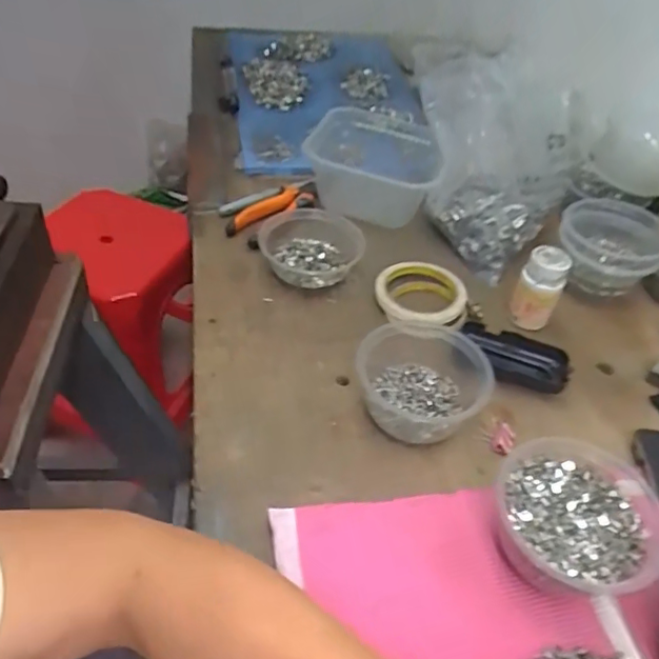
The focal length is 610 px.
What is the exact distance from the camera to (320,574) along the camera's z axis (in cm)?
43.7

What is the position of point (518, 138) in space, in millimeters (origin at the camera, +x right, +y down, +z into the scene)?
(224, -226, 717)

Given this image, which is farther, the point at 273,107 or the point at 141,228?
the point at 141,228

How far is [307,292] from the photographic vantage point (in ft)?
2.160

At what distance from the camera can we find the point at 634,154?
744 mm

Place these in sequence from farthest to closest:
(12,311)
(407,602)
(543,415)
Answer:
(12,311)
(543,415)
(407,602)

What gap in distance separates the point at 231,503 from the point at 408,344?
21.7 centimetres

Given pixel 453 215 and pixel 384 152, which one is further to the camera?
pixel 384 152

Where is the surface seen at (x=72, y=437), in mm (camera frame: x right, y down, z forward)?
(-525, 220, 1235)

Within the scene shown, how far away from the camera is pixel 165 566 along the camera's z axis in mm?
324

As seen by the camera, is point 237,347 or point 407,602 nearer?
point 407,602

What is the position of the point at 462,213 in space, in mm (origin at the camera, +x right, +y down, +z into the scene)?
(157, -138, 716)

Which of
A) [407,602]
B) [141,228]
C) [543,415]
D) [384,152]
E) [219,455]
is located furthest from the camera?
[141,228]

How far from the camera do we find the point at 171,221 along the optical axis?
42.93 inches

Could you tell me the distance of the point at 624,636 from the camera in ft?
1.403

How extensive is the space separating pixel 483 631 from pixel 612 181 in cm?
58.3

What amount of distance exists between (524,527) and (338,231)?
0.398 m

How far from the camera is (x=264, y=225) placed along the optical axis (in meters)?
0.705

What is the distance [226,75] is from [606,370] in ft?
2.657

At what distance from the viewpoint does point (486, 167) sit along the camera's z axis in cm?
73.3

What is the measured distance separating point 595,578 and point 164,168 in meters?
1.581

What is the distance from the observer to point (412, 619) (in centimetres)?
41.9

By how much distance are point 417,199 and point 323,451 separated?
36.3 centimetres
